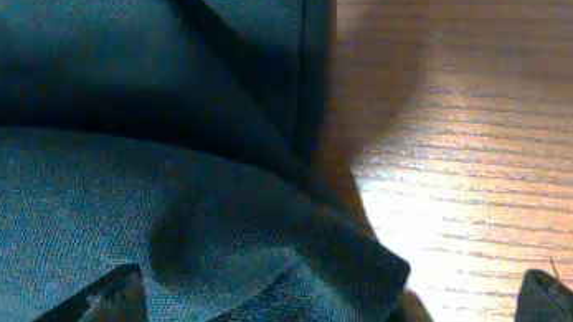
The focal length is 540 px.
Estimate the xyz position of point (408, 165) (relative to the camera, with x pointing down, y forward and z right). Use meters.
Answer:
(0.001, 0.150, 0.035)

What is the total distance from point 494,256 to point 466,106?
0.044 m

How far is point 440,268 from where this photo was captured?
15.6 cm

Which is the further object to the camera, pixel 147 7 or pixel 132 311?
pixel 147 7

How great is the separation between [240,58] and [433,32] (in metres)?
0.054

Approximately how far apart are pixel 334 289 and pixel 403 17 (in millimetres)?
73

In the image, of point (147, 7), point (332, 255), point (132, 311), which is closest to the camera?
point (132, 311)

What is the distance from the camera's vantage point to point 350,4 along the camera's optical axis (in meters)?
0.142

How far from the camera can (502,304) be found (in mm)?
155

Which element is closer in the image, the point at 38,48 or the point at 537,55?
the point at 537,55

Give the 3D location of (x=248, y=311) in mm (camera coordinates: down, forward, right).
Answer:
(37, 138, -9)

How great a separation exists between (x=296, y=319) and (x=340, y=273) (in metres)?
0.017

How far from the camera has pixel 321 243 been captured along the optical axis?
0.129 m

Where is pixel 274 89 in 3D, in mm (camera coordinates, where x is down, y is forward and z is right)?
(-20, 153, -3)

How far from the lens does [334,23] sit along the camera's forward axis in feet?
0.475

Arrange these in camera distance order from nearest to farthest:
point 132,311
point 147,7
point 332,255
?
point 132,311 → point 332,255 → point 147,7

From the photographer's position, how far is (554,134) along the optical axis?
0.140 m

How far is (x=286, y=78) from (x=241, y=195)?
38 millimetres

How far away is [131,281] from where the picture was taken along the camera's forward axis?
0.092 meters

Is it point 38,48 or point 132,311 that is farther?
point 38,48

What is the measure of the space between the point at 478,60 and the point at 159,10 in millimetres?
89

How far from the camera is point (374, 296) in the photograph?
0.421 feet

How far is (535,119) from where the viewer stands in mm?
140
